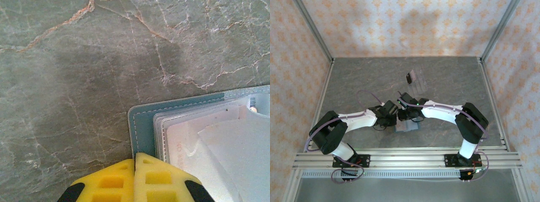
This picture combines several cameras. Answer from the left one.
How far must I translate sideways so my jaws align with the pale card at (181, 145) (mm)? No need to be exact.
25 to the right

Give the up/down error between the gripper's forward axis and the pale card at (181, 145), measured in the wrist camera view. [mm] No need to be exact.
13 up

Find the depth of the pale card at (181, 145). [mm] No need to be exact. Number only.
88

